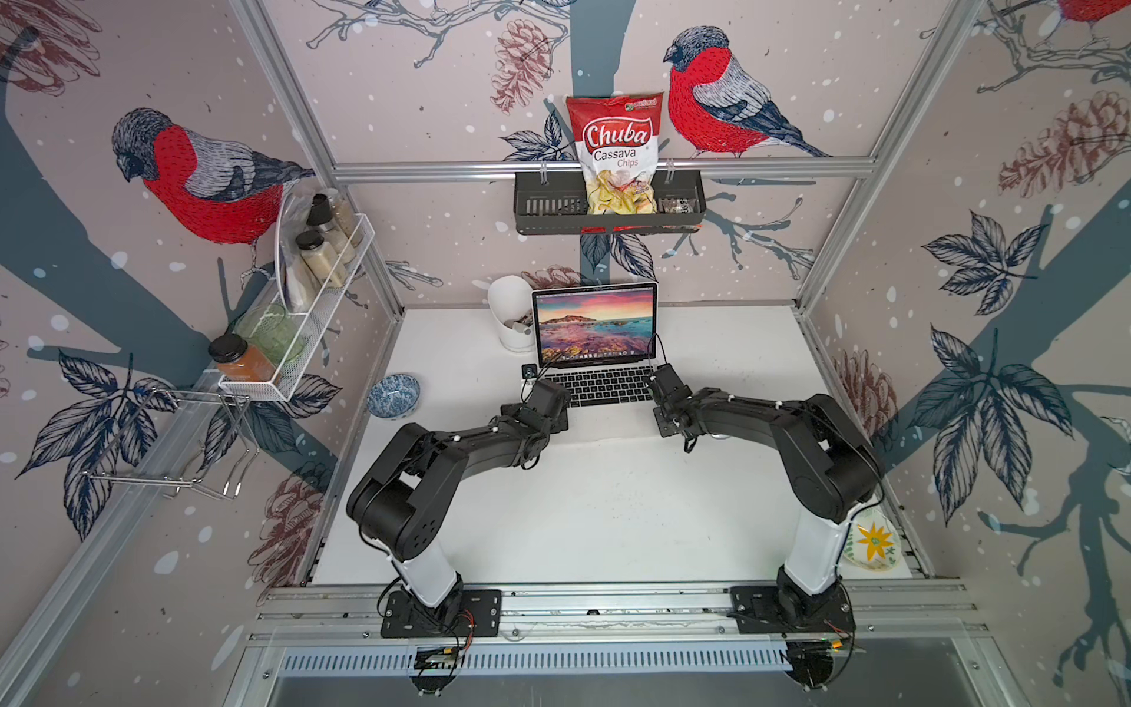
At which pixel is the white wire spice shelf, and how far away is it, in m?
(320, 241), 0.761 m
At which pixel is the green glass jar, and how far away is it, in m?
(281, 339), 0.678 m
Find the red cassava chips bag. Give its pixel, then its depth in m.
(619, 153), 0.840 m
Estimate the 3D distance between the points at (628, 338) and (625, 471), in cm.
32.4
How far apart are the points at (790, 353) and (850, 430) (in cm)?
64.1
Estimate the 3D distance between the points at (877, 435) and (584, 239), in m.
0.85
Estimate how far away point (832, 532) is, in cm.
53.3
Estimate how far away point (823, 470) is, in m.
0.50
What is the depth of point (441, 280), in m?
1.22
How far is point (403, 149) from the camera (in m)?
0.93
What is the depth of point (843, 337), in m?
1.12
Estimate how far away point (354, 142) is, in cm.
91.1
